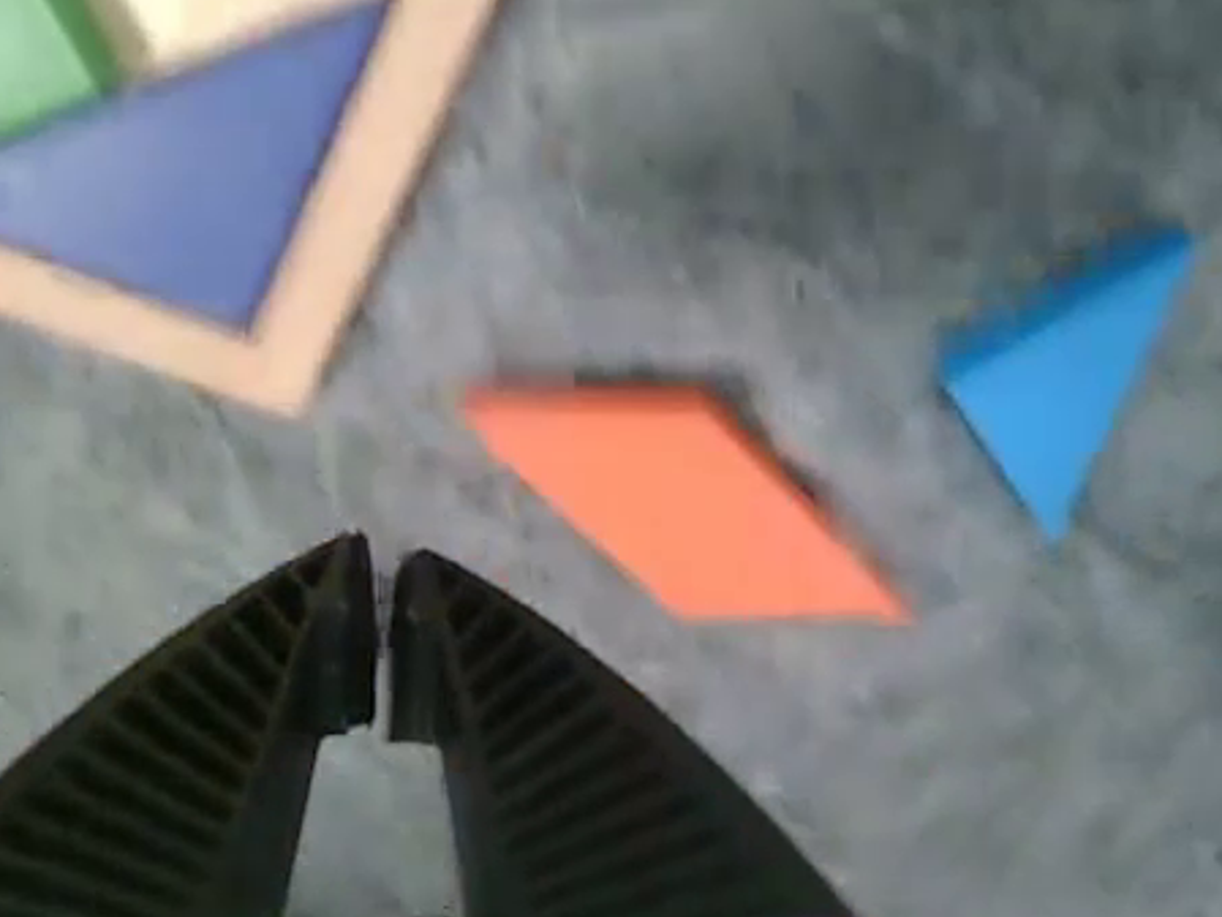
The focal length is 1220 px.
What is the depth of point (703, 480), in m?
0.171
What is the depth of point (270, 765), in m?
0.097
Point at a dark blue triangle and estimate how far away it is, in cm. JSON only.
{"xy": [186, 180], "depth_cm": 15.2}
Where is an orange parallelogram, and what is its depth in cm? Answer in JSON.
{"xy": [684, 499], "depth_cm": 17.3}
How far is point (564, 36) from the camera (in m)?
0.151
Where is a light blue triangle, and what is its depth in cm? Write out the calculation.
Pixel: (1065, 374)
Opposite edges: (979, 318), (1131, 390)
Span in pixels = sqrt((1131 - 979)**2 + (390 - 318)**2) = 168 px
Actual span ~ 2.2 cm
Distance from the camera = focal length * actual span / span in pixels = 1220 * 2.2 / 168 = 16.0 cm
